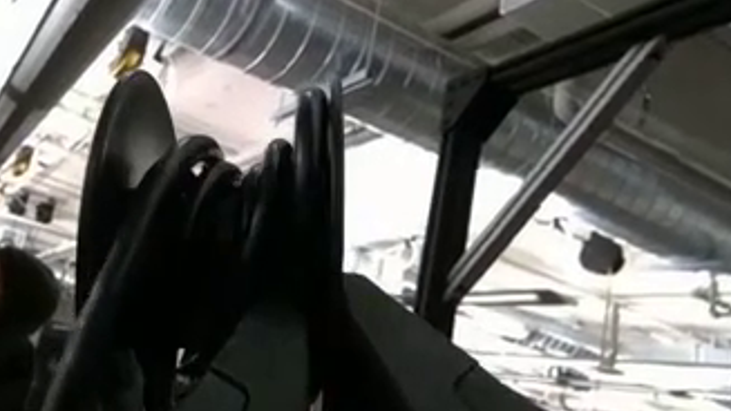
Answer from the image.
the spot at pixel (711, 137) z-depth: 3.7 m
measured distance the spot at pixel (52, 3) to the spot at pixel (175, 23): 0.6 m
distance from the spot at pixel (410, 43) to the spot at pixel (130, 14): 1.4 m
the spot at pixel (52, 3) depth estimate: 2.3 m
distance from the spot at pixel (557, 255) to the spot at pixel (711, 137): 1.0 m
